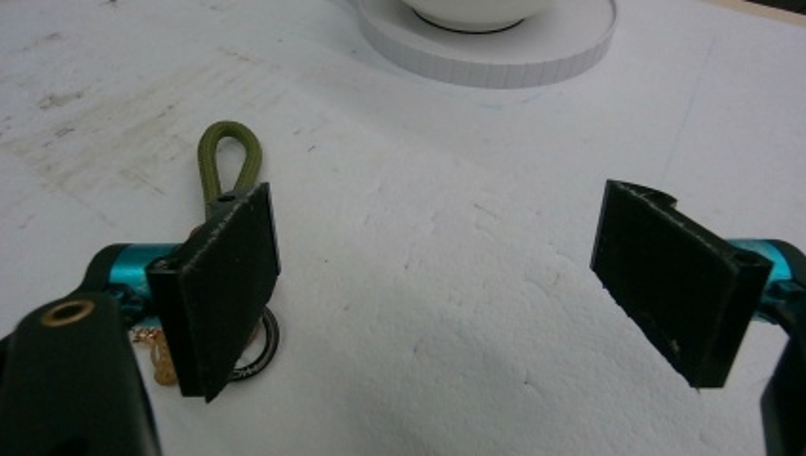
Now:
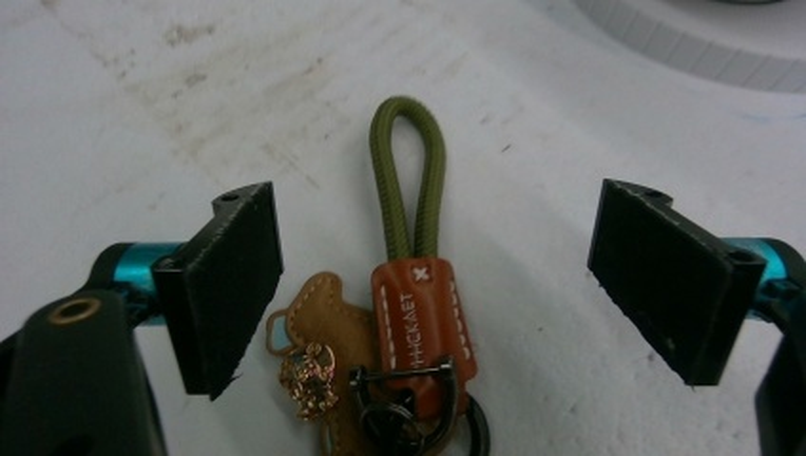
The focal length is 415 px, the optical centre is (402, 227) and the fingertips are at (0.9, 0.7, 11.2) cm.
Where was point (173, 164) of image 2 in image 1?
[42, 193]
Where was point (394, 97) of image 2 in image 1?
[218, 122]
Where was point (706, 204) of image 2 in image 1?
[454, 164]
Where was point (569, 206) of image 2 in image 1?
[355, 180]
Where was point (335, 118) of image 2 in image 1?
[181, 145]
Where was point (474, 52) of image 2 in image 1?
[293, 87]
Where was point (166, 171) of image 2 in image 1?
[35, 200]
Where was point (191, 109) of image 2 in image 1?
[60, 153]
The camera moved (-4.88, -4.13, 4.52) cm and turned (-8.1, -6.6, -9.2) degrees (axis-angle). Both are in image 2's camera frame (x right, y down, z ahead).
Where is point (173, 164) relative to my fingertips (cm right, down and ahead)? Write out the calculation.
In image 1: (42, 193)
Lens distortion: small
With the camera's turn undone = (42, 193) rotated by (8.1, 6.6, 9.2) degrees = (123, 88)
Disparity in y = 88 − 164 = -76 px
Pixels from centre = 88 − 227 = -139 px
Depth = (focal length × move down − pixels from centre × move ahead) / disparity = (415 × (-4.13) − (-139) × 4.52) / (-76) = (-1713.95 − (-628.28)) / (-76) = -1085.67 / (-76) = 14.3 cm
Right of the camera = (x − centre x) × depth / focal length = (173 − 402) × 14.3 / 415 = -7.9 cm
Down from the camera = (y − centre y) × depth / focal length = (164 − 227) × 14.3 / 415 = -2.2 cm
From the fingertips = (right, down, depth) − fingertips = (-7.9, -2.2, 14.3) − (0.9, 0.7, 11.2) = (-8.8, -2.9, 3.1) cm
Between the fingers? no
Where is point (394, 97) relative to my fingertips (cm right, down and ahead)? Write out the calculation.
In image 1: (218, 122)
Lens distortion: small
With the camera's turn undone = (218, 122) rotated by (8.1, 6.6, 9.2) degrees = (288, 38)
Disparity in x = 288 − 394 = -106 px
Pixels from centre = 288 − 402 = -114 px
Depth = (focal length × move right − pixels from centre × move ahead) / disparity = (415 × (-4.88) − (-114) × 4.52) / (-106) = (-2025.2 − (-515.28)) / (-106) = -1509.92 / (-106) = 14.2 cm
Right of the camera = (x − centre x) × depth / focal length = (394 − 402) × 14.2 / 415 = -0.3 cm
Down from the camera = (y − centre y) × depth / focal length = (97 − 227) × 14.2 / 415 = -4.4 cm
From the fingertips = (right, down, depth) − fingertips = (-0.3, -4.4, 14.2) − (0.9, 0.7, 11.2) = (-1.2, -5.1, 3.0) cm
Between the fingers? no
